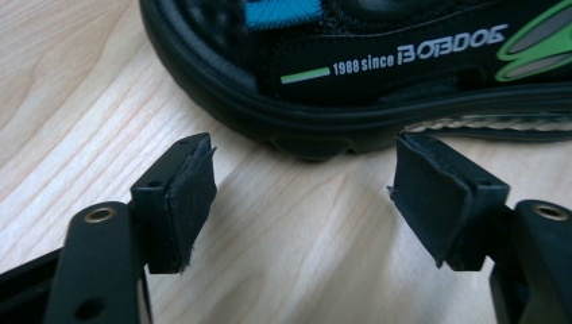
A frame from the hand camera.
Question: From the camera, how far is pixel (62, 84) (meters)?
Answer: approx. 0.123 meters

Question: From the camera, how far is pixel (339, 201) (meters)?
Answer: approx. 0.108 meters

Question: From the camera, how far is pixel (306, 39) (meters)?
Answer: approx. 0.082 meters

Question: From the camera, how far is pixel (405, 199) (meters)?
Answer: approx. 0.088 meters

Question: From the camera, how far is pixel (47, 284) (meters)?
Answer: approx. 0.061 meters

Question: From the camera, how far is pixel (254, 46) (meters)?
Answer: approx. 0.085 meters

